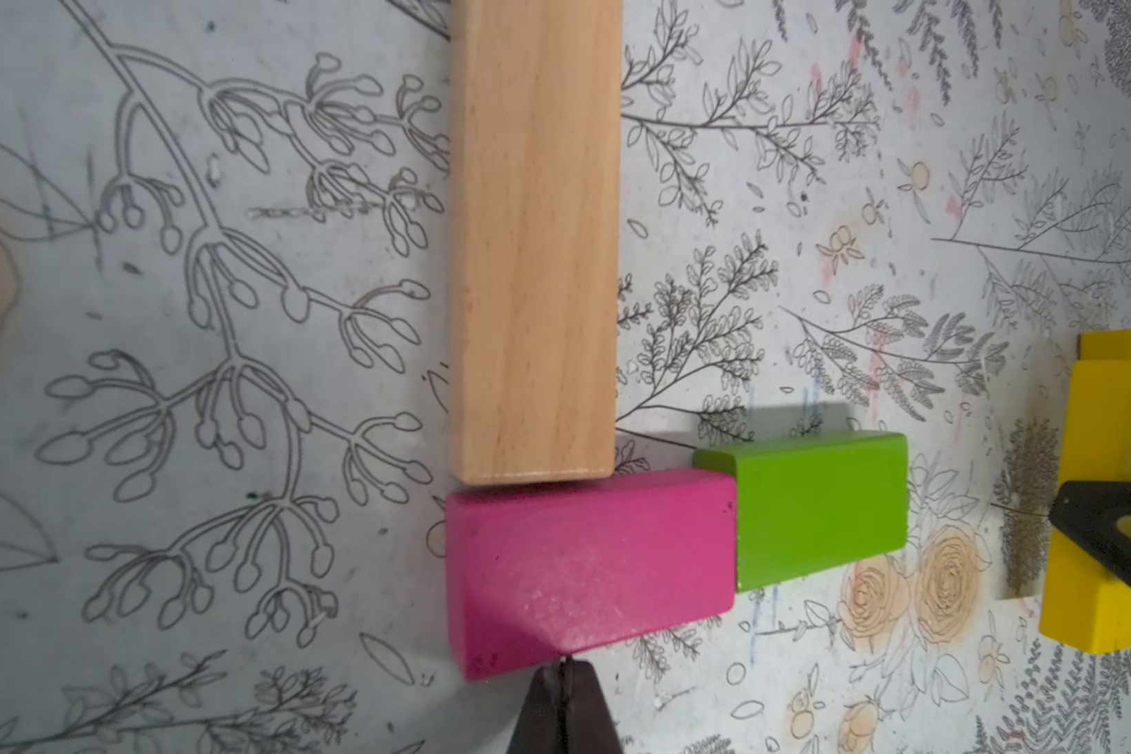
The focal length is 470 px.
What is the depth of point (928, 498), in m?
0.154
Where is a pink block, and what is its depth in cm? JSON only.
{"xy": [577, 564], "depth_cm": 8.6}
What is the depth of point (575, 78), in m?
0.081
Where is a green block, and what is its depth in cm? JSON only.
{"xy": [822, 489], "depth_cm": 11.3}
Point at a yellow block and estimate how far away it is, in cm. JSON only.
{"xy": [1104, 431], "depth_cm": 16.2}
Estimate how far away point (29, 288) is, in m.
0.065
